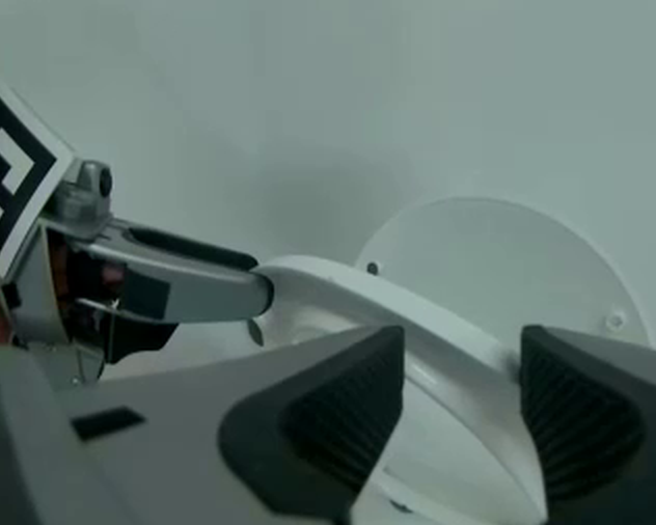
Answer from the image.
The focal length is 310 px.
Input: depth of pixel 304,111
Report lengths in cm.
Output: It's roughly 69.6 centimeters from the lens.
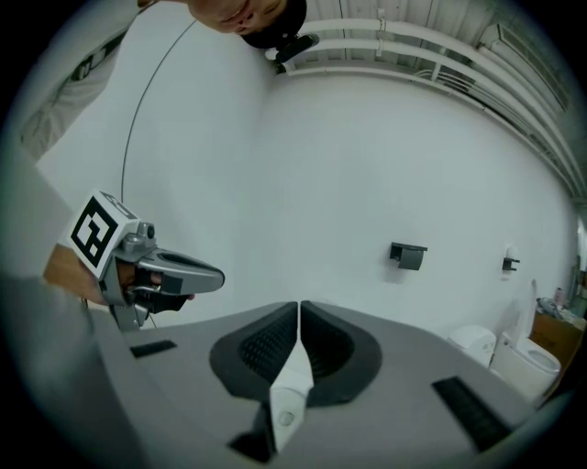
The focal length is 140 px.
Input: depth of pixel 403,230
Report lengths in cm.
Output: It's roughly 68.3 centimeters from the lens.
